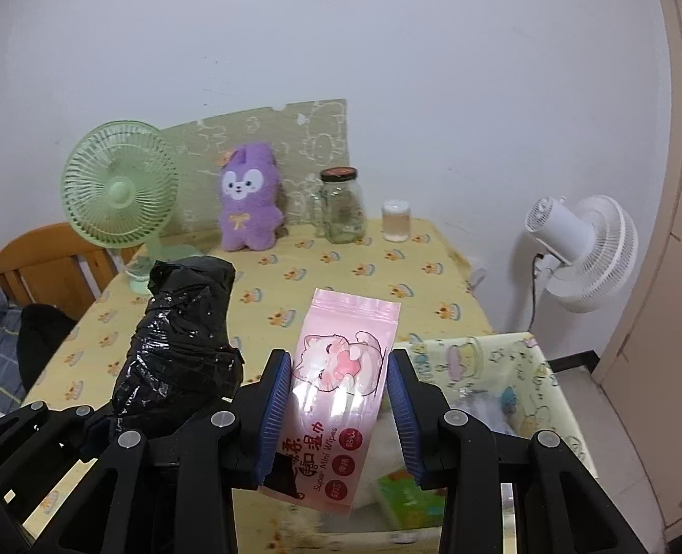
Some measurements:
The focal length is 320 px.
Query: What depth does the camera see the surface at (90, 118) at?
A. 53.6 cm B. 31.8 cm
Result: A
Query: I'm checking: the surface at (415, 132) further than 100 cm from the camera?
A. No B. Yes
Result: A
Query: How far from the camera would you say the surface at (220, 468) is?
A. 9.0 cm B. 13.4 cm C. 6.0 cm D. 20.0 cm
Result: C
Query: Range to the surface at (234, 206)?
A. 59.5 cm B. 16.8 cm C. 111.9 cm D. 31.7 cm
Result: A
